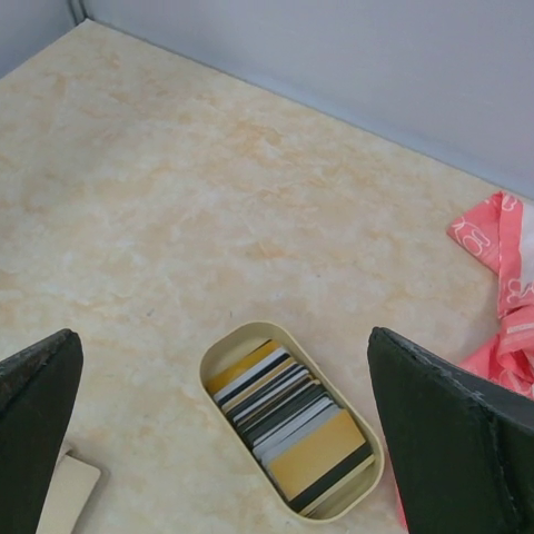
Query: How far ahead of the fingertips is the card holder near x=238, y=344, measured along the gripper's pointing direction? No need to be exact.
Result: 0.18 m
